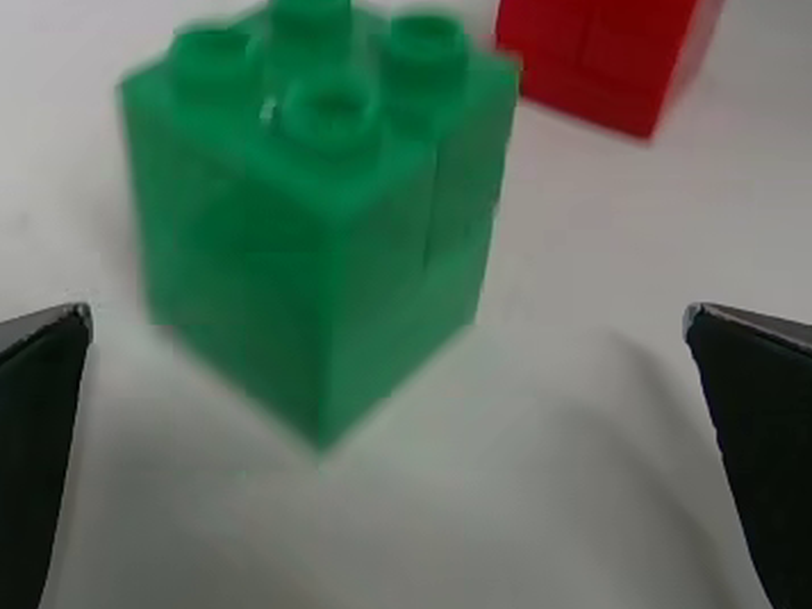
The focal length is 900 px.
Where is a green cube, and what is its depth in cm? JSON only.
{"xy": [321, 207], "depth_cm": 8.5}
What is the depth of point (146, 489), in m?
0.104
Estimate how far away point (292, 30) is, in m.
0.100
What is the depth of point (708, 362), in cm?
10.8
